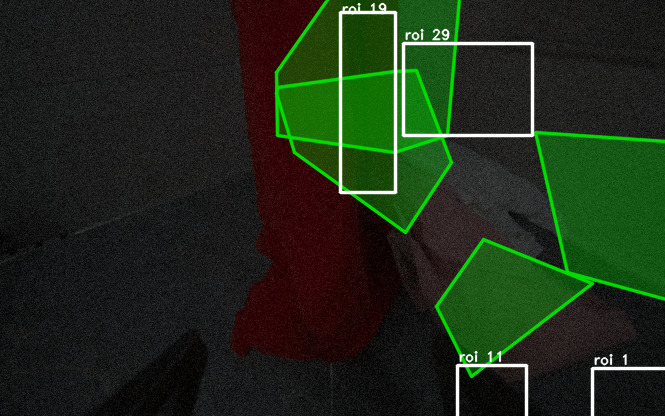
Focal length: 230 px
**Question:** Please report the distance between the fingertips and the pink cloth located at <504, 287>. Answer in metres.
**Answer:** approx. 0.214 m

